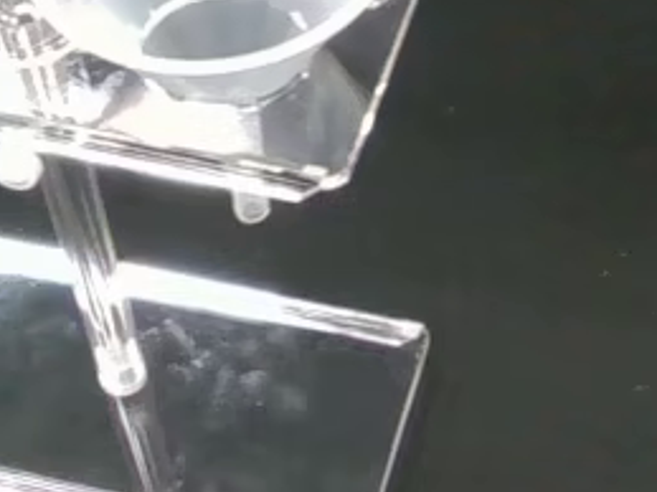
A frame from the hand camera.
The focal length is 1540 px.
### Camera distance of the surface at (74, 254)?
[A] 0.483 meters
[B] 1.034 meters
[A]

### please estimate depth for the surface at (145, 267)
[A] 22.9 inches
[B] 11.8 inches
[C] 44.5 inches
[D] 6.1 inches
[A]

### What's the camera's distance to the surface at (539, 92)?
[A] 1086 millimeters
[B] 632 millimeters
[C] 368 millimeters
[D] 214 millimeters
[B]

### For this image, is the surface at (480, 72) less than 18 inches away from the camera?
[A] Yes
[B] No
[B]

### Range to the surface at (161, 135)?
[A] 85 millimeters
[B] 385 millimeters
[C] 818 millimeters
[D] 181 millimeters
[B]

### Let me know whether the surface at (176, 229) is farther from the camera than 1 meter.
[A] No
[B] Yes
[A]

